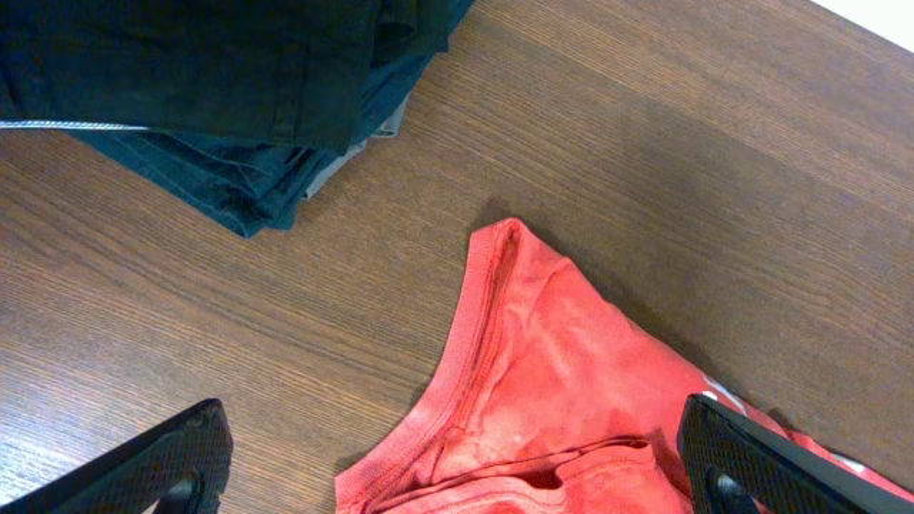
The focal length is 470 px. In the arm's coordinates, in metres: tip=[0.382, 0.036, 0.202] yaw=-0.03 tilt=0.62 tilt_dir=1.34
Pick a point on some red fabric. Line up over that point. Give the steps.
Red fabric: at (537, 429)
Spot straight below the gripper: (411, 359)
Gap right in the image ≈ 0.082 m
Gap up in the image ≈ -0.045 m
Image right, in the arm's axes = (cos(yaw), sin(yaw)) = (cos(-0.03), sin(-0.03)) = (1.000, -0.030)
Image up, in the arm's axes = (-sin(yaw), cos(yaw)) = (0.030, 1.000)
Move = gap right × image right + gap up × image up = 0.082 × (1.000, -0.030) + (-0.045) × (0.030, 1.000) = (0.081, -0.047) m
Target = tip + move = (0.382, 0.036) + (0.081, -0.047) = (0.463, -0.011) m
Length of the move = √(0.081² + (-0.047)²) = 0.094 m
Lined up before the move (within 0.02 m)? 0.094 ≥ 0.02, so no
